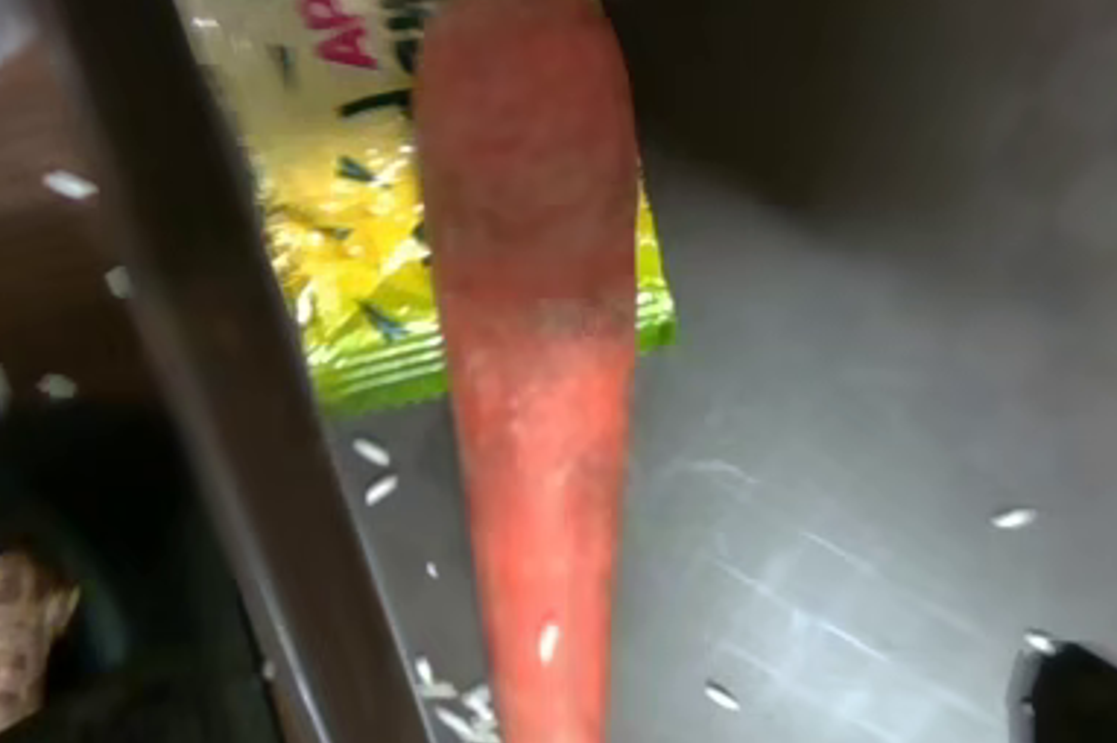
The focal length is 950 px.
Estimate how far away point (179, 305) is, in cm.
14.9
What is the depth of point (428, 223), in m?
0.121
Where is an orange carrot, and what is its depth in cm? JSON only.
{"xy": [524, 89], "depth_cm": 11.1}
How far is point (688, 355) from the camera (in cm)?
14.8
